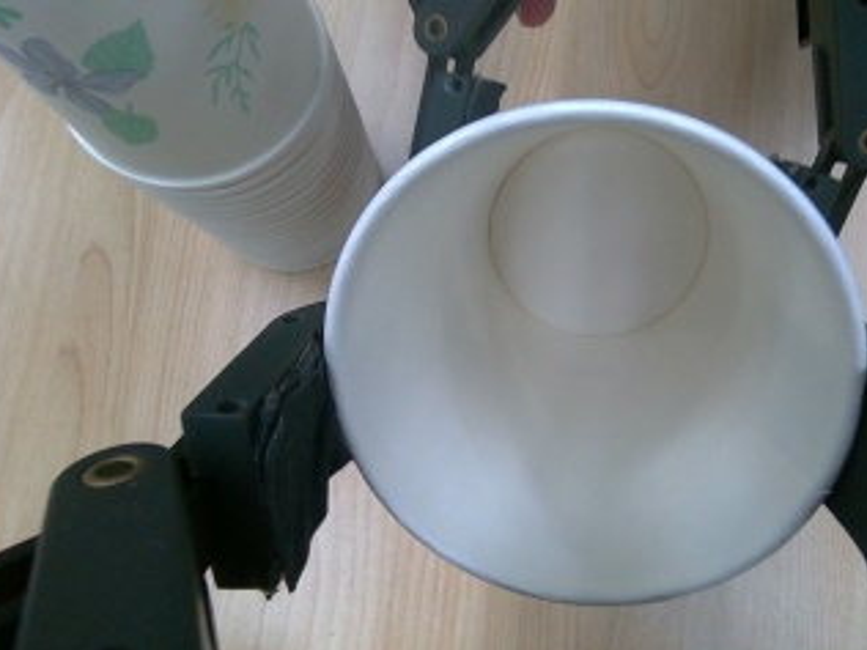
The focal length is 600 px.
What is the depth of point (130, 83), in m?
0.117
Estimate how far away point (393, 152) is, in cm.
25.6
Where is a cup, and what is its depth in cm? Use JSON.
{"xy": [599, 333], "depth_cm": 15.3}
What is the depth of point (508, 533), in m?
0.092
